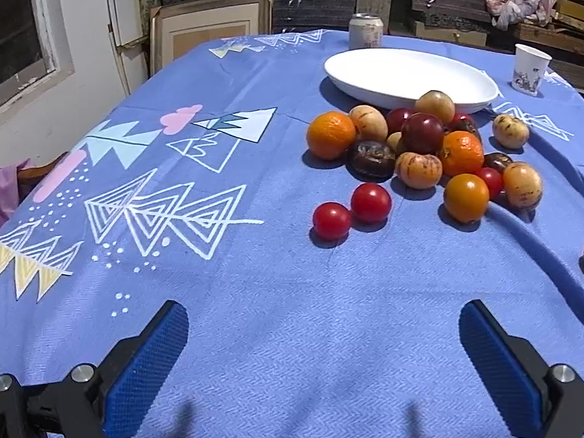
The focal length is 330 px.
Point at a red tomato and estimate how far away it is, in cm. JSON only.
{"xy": [370, 201], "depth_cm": 24.0}
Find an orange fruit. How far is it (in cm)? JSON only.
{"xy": [332, 131], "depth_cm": 29.1}
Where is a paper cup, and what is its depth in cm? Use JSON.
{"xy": [531, 63], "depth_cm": 44.8}
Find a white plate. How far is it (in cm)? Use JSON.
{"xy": [385, 78], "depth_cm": 48.5}
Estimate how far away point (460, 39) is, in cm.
130.1
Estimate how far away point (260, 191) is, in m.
0.28
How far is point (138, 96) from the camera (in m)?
0.46
